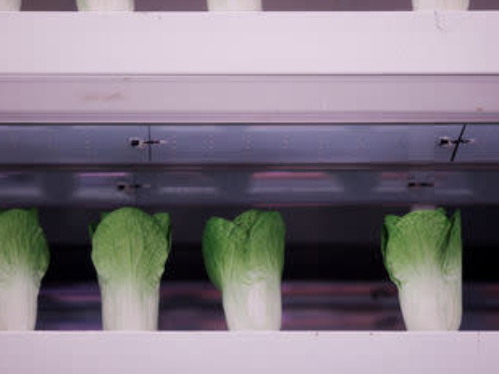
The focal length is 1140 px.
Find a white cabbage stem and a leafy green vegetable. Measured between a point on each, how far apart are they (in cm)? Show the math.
White cabbage stem: pixel (252, 305), depth ≈ 257.9 cm
Leafy green vegetable: pixel (7, 266), depth ≈ 258.7 cm
Difference in the image plane ≈ 56.2 cm
Depth difference = 258.7 - 257.9 = 0.8 cm
Distance = √(difference in the image plane² + depth difference²) = √(56.2² + 0.8²) = 56.2 cm
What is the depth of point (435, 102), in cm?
254.1
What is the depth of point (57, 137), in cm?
327.1
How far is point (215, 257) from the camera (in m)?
2.619
